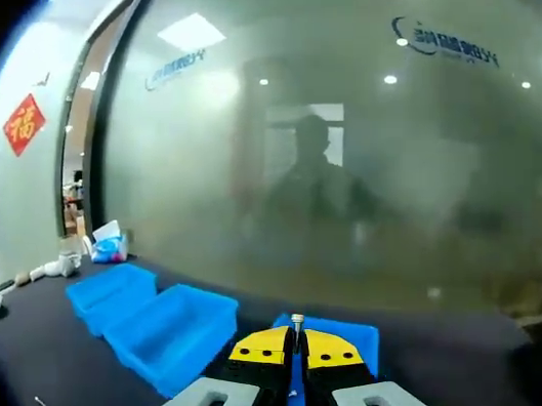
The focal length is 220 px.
Prompt: Point (268, 199) — depth in centimeters? Format: JSON
Response: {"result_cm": 38.2}

Prompt: Point (231, 244) — depth in centimeters? Format: JSON
Response: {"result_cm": 42.4}

Prompt: Point (197, 157) — depth in centimeters? Format: JSON
Response: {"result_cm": 43.7}

Prompt: Point (277, 79) — depth in centimeters? Format: JSON
Response: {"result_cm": 35.5}

Prompt: Point (391, 106) — depth in centimeters? Format: JSON
Response: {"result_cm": 28.5}

Prompt: Point (131, 284) — depth in centimeters? Format: JSON
Response: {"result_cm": 29.4}

Prompt: What's the camera depth reading for point (448, 269) in centimeters? Format: JSON
Response: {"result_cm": 26.5}

